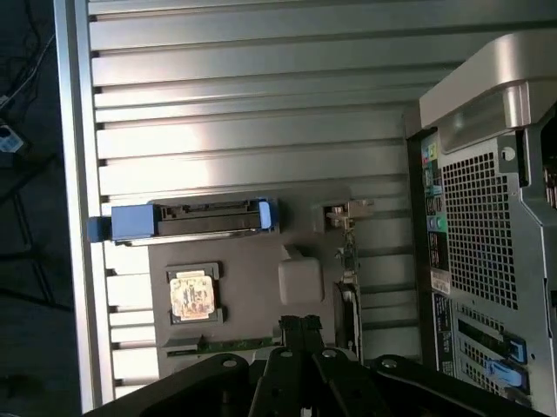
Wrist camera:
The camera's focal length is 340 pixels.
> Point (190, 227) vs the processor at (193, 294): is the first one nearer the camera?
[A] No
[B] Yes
[B] Yes
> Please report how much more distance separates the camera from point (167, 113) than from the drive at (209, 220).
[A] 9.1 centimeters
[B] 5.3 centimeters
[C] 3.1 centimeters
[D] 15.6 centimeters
[D] 15.6 centimeters
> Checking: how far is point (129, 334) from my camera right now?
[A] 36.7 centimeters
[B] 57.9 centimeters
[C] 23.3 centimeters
[A] 36.7 centimeters
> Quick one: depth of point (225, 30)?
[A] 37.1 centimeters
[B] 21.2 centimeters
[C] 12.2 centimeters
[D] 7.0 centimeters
[A] 37.1 centimeters
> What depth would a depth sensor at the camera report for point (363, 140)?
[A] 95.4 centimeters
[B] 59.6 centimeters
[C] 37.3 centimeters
[C] 37.3 centimeters
